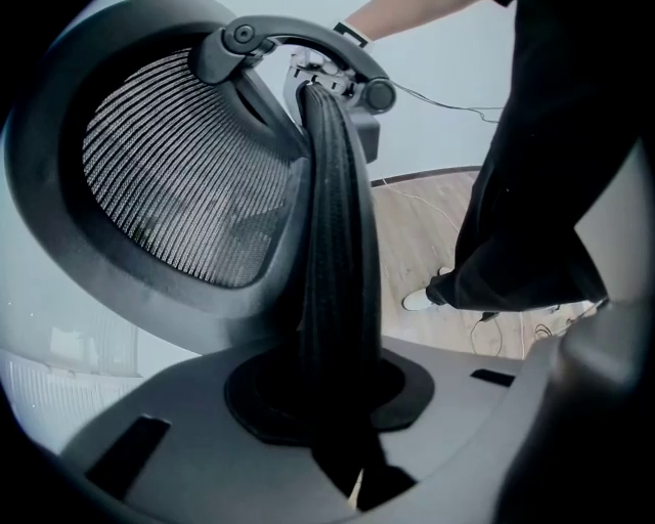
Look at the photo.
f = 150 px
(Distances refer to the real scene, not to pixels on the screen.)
**So how far is the point at <416, 295> from the point at <384, 214>? Tell me briefly.**
approx 0.700 m

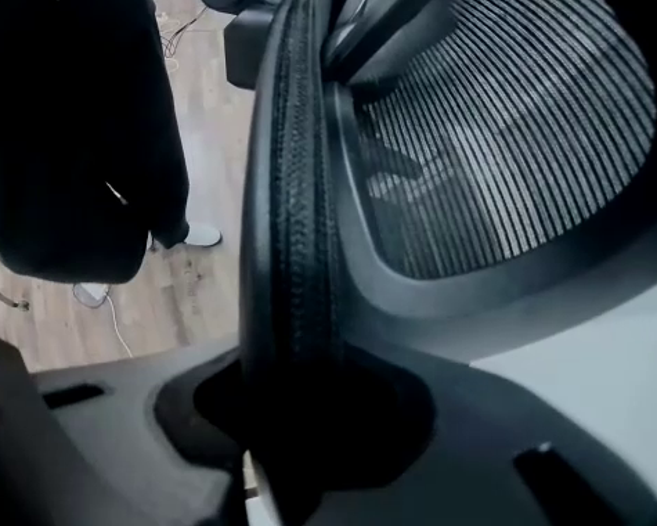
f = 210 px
**So how far is the point at <183, 287> from the point at <201, 306>? Tell me briefly.**
approx 0.132 m

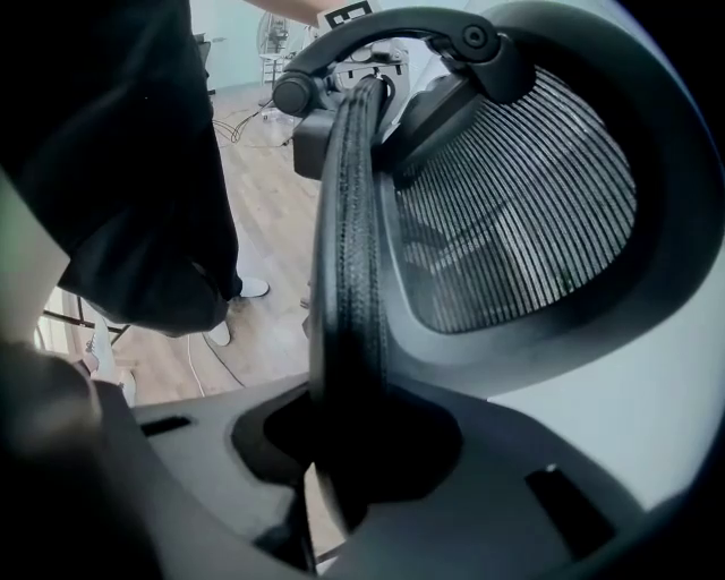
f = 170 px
**So how far is the point at <274, 372> from the point at <235, 179>? Tell me briefly.**
approx 1.595 m

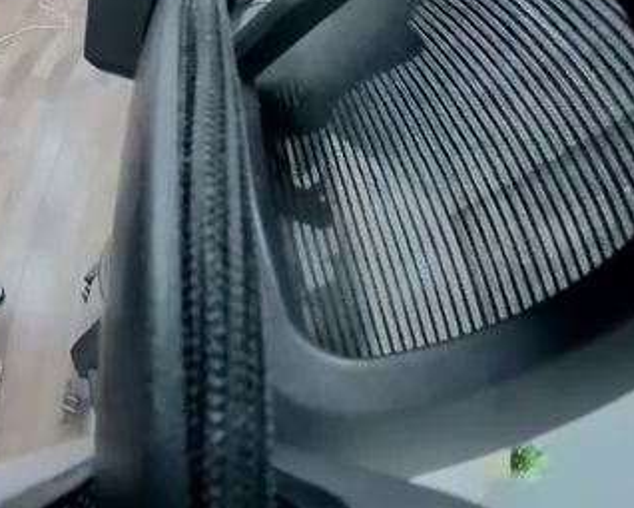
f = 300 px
**So how far is the point at <38, 327> from the point at <30, 265>? Tell me briefly.**
approx 0.230 m

